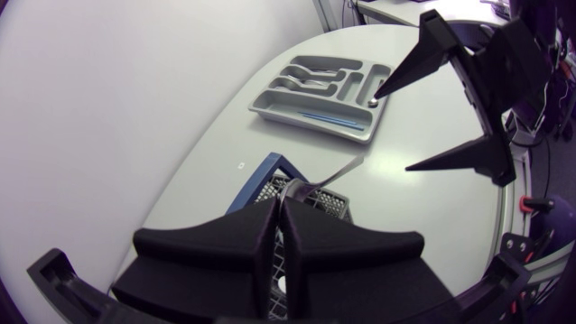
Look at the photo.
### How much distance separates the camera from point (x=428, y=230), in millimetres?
282 mm or so.

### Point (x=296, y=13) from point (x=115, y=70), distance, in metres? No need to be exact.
About 0.96 m apart.

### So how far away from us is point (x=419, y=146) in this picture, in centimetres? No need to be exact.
Close to 37 cm.

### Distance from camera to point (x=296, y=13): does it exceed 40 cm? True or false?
true

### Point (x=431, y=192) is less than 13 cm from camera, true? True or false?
false

